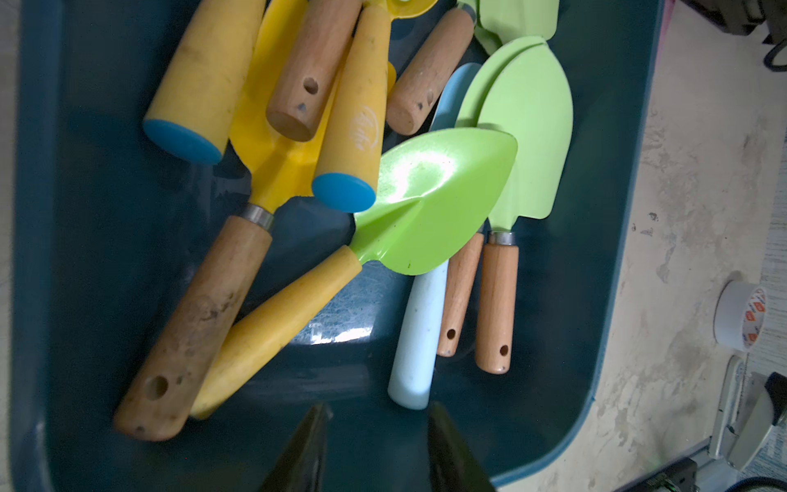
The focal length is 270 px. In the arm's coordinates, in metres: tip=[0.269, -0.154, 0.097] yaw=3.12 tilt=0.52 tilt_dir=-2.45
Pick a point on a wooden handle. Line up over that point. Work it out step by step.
Wooden handle: at (151, 414)
Going straight down, the gripper lands at: (329, 308)
Gap right in the picture ≈ -0.077 m
Gap up in the picture ≈ -0.012 m
Picture right, in the arm's axes = (cos(yaw), sin(yaw)) = (cos(3.12), sin(3.12)) = (-1.000, 0.022)
Picture up, in the arm's axes = (-sin(yaw), cos(yaw)) = (-0.022, -1.000)
Move = gap right × picture right + gap up × picture up = -0.077 × (-1.000, 0.022) + (-0.012) × (-0.022, -1.000) = (0.077, 0.010) m
Target = tip + move = (0.269, -0.154) + (0.077, 0.010) = (0.346, -0.144) m
Length of the move = √(0.077² + 0.010²) = 0.078 m
Lined up before the move (within 0.02 m)? 0.078 ≥ 0.02, so no
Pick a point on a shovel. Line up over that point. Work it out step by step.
Shovel: at (444, 175)
Going straight down, the gripper lands at: (329, 308)
Gap right in the picture ≈ 0.064 m
Gap up in the picture ≈ 0.075 m
Picture right, in the arm's axes = (cos(yaw), sin(yaw)) = (cos(3.12), sin(3.12)) = (-1.000, 0.022)
Picture up, in the arm's axes = (-sin(yaw), cos(yaw)) = (-0.022, -1.000)
Move = gap right × picture right + gap up × picture up = 0.064 × (-1.000, 0.022) + 0.075 × (-0.022, -1.000) = (-0.066, -0.074) m
Target = tip + move = (0.269, -0.154) + (-0.066, -0.074) = (0.203, -0.228) m
Length of the move = √((-0.066)² + (-0.074)²) = 0.099 m
Lined up before the move (within 0.02 m)? 0.099 ≥ 0.02, so no
